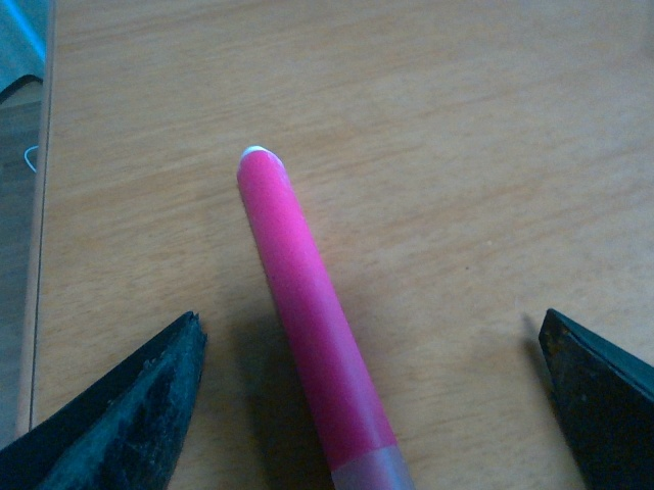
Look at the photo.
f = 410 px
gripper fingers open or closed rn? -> open, fingers spread apart
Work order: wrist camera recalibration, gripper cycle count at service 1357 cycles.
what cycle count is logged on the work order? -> The work order logs 1357 cycles.
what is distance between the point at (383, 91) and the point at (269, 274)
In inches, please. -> About 4 inches.
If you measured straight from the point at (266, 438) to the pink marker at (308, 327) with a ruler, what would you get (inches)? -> About 1 inch.
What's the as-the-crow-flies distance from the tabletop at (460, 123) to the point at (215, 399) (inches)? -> About 5 inches.
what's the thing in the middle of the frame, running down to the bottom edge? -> It's a slim pink stick-shaped object with a pale tip, possibly a marker or pen.
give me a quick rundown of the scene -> A slim pink rod with a whitish tip lies on a light brown wood-grain surface. Two dark gripper fingers come in from the lower left and lower right, one on each side of it. The surface's edge runs down the left side, with a darker area beyond it.
